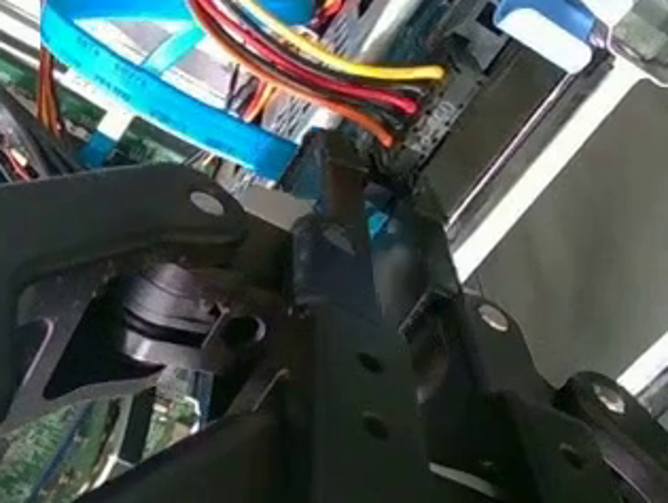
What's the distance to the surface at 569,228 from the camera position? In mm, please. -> 259 mm
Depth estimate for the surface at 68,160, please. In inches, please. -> 9.9 in
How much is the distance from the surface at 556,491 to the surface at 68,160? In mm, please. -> 201 mm
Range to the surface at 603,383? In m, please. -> 0.123 m
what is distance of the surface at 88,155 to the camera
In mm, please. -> 259 mm
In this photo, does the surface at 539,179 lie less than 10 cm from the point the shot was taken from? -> no
